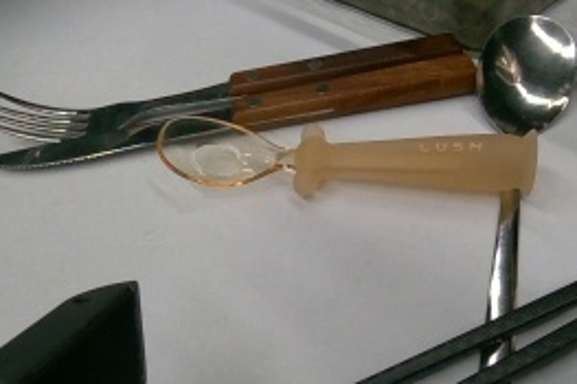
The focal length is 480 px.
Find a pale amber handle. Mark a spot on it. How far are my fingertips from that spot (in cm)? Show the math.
Where the fingertips would meet: pixel (355, 291), depth ~ 11.2 cm
Pale amber handle: pixel (461, 163), depth ~ 15.0 cm
Forward = object depth - fingertip depth = 15.0 - 11.2 = 3.8 cm
Right of the fingertips ~ 3.7 cm
Down from the fingertips ~ -3.8 cm
Straight-line distance = sqrt(forward**2 + right**2 + down**2) = sqrt(3.8**2 + 3.7**2 + (-3.8)**2) = 6.5 cm
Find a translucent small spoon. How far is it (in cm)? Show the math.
Position in the image: (222, 156)
Edge pixels: (158, 151), (533, 171)
Size in pixels = sqrt((533 - 158)**2 + (171 - 151)**2) = 376 px
True size ~ 13.7 cm
Distance = focal length * true size / size in pixels = 480 * 13.7 / 376 = 17.5 cm
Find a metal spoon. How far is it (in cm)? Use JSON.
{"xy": [529, 49], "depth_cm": 17.3}
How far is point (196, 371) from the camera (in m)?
0.13
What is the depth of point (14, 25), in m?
0.28
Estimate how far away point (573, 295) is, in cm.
13.3
